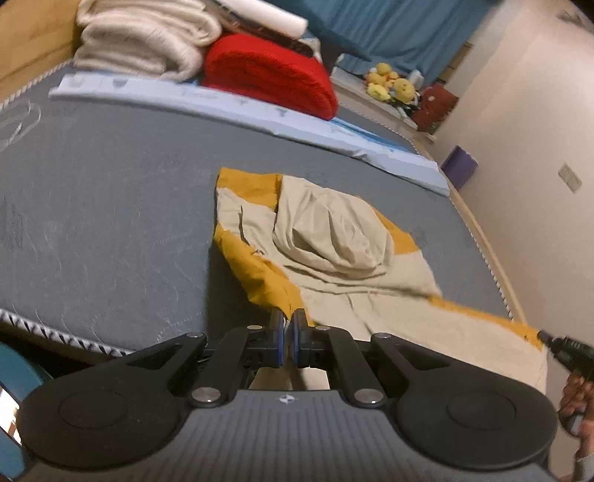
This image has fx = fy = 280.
Q1. Pick the farther one: the surface at (x=499, y=287) or the surface at (x=294, y=175).
A1. The surface at (x=499, y=287)

Q2. For this image, determine the depth of the surface at (x=216, y=141).
A2. Roughly 74.4 cm

Q3. Estimate the true distance between the surface at (x=294, y=175) and the surface at (x=97, y=112).
A3. Roughly 64.4 cm

Q4. Guess how far the surface at (x=196, y=194) is from the lens.
A4. Roughly 58.2 cm

